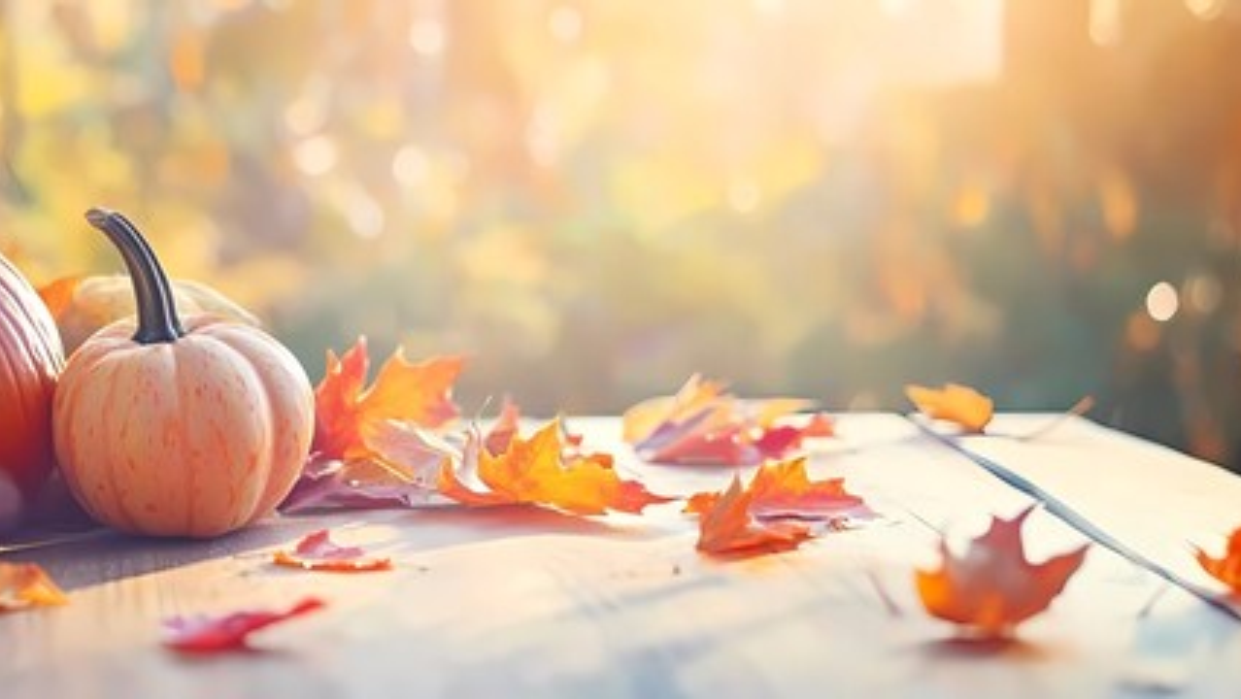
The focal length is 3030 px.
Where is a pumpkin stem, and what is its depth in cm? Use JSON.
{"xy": [144, 278], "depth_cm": 147.9}
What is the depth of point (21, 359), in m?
1.448
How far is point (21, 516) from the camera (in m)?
1.469
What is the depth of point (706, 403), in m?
1.788
